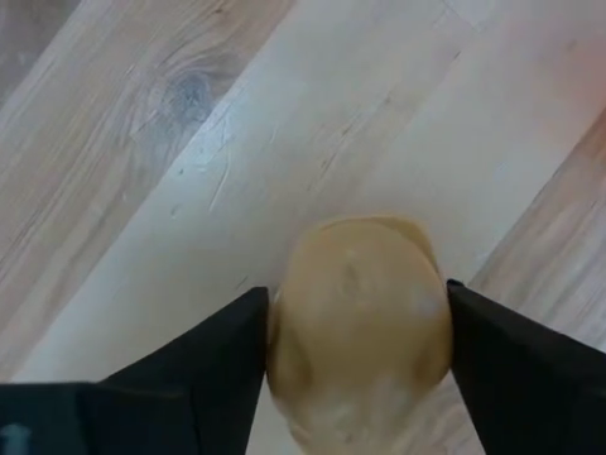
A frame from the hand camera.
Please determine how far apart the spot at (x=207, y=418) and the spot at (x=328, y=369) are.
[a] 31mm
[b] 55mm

[a]

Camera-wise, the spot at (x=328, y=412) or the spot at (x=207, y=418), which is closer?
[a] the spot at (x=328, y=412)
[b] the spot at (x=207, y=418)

[b]

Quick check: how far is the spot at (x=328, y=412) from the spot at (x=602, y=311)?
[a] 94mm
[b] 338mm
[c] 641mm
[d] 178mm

[a]

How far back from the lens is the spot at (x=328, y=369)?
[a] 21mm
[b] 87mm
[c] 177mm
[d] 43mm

[b]

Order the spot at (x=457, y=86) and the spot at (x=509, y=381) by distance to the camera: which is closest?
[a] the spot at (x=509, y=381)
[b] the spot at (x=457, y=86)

[a]

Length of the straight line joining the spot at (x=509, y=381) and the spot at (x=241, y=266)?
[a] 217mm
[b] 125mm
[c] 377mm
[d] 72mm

[d]

